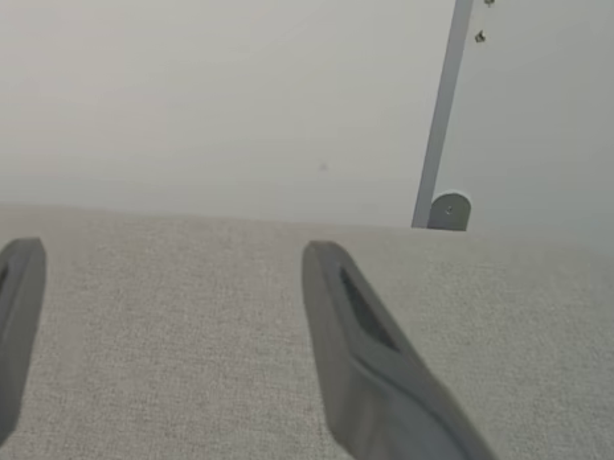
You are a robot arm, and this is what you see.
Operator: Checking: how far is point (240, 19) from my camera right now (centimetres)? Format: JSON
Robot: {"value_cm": 60.6}
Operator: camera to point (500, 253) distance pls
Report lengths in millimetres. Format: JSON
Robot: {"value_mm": 517}
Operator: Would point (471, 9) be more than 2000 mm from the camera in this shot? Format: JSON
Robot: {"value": false}
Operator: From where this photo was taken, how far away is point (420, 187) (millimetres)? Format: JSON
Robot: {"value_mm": 721}
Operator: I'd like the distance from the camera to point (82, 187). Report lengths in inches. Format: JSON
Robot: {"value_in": 27.0}
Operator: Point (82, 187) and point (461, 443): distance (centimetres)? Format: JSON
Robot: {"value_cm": 66.1}
